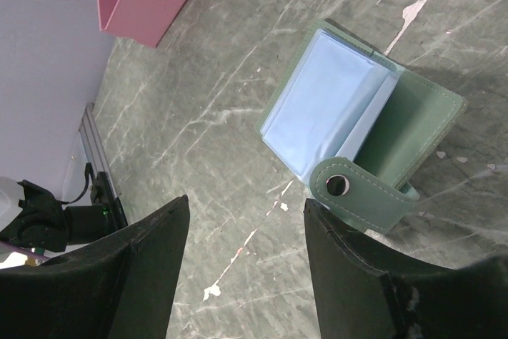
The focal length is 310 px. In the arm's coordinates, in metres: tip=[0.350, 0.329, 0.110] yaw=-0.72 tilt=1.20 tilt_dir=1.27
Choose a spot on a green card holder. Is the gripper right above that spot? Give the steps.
Green card holder: at (361, 188)
Where the gripper would land: (349, 207)
Error right in the image ≈ 0.046 m
Error up in the image ≈ 0.007 m
Image right, in the arm's axes = (cos(yaw), sin(yaw)) = (cos(-0.72), sin(-0.72)) = (0.752, -0.659)
Image up, in the arm's axes = (-sin(yaw), cos(yaw)) = (0.659, 0.752)
Move = error right × image right + error up × image up = 0.046 × (0.752, -0.659) + 0.007 × (0.659, 0.752) = (0.039, -0.025) m
New position = tip + move = (0.350, 0.329) + (0.039, -0.025) = (0.389, 0.304) m
Distance to move = √(0.039² + (-0.025)²) = 0.046 m
Lined up (within 0.02 m)? 0.046 ≥ 0.02, so no
